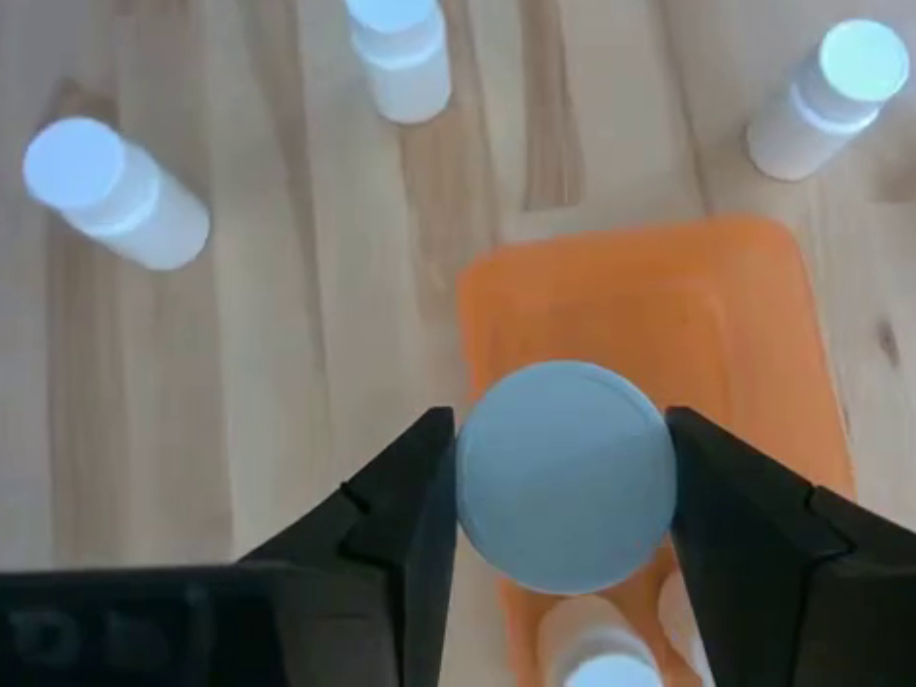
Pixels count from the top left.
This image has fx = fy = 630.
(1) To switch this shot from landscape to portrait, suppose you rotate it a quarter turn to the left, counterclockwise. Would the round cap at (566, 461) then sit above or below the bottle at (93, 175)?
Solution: Above
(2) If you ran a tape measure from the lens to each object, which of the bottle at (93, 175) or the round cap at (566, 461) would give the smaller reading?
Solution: The round cap
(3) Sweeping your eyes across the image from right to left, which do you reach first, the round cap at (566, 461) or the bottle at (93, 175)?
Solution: The round cap
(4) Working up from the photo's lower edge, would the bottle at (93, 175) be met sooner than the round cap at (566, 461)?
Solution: No
